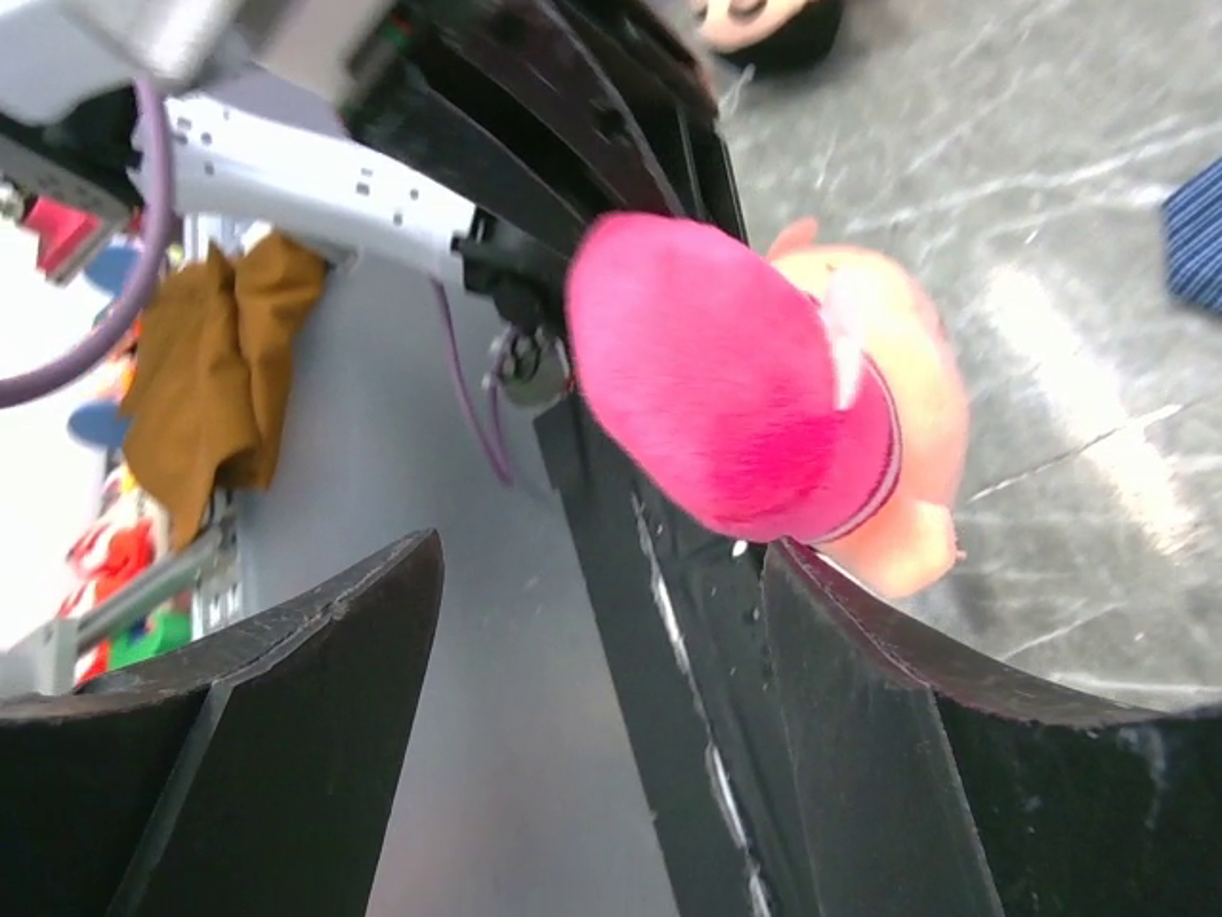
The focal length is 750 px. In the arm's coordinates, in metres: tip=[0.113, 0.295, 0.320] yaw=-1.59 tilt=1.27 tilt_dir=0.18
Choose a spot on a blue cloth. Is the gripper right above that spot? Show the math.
Blue cloth: pixel (1194, 209)
Spot straight below the gripper: (934, 653)
Offset right in the picture ~ 0.152 m
Offset up in the picture ~ 0.203 m
Picture right, in the arm's axes = (cos(yaw), sin(yaw)) = (cos(-1.59), sin(-1.59)) = (-0.019, -1.000)
Picture up, in the arm's axes = (-sin(yaw), cos(yaw)) = (1.000, -0.019)
Move = offset right * picture right + offset up * picture up = 0.152 * (-0.019, -1.000) + 0.203 * (1.000, -0.019) = (0.200, -0.156) m
Goal = tip + move = (0.113, 0.295) + (0.200, -0.156) = (0.313, 0.139) m
Distance to move = sqrt(0.200**2 + (-0.156)**2) = 0.254 m
Lined up (within 0.02 m)? 0.254 >= 0.02, so no
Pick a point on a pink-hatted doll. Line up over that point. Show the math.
Pink-hatted doll: pixel (783, 386)
Spot straight below the gripper: (934, 653)
Offset right in the picture ~ 0.033 m (measured in the arm's xy plane; from this camera angle, the point appears left of the landing spot)
Offset up in the picture ~ 0.035 m
Picture right, in the arm's axes = (cos(yaw), sin(yaw)) = (cos(-1.59), sin(-1.59)) = (-0.019, -1.000)
Picture up, in the arm's axes = (-sin(yaw), cos(yaw)) = (1.000, -0.019)
Move = offset right * picture right + offset up * picture up = 0.033 * (-0.019, -1.000) + 0.035 * (1.000, -0.019) = (0.034, -0.034) m
Goal = tip + move = (0.113, 0.295) + (0.034, -0.034) = (0.147, 0.261) m
Distance to move = sqrt(0.034**2 + (-0.034)**2) = 0.048 m
Lined up already (within 0.02 m)? 0.048 >= 0.02, so no
